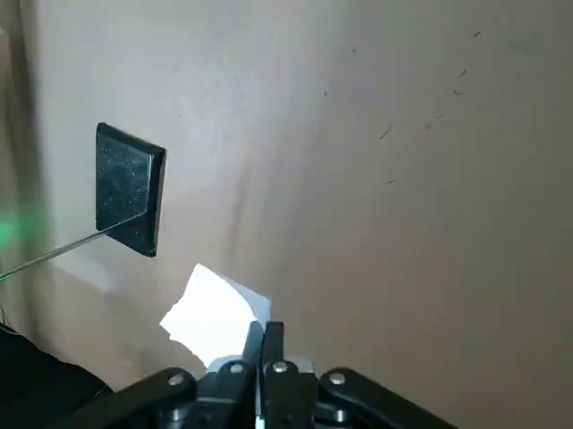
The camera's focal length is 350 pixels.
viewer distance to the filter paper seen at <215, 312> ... 18 cm
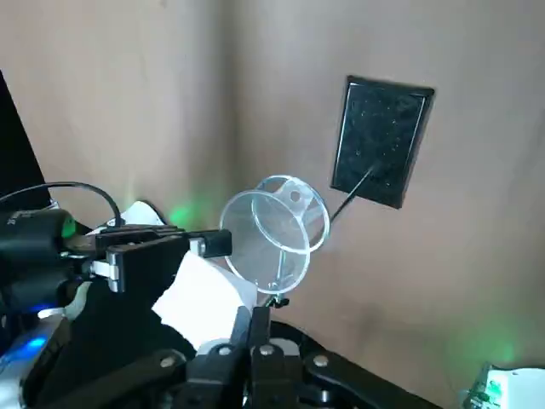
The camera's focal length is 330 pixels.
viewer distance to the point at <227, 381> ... 9 cm
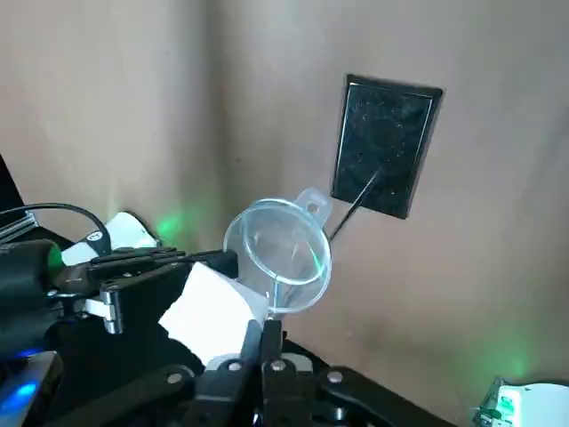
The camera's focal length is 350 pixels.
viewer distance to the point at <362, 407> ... 9 cm
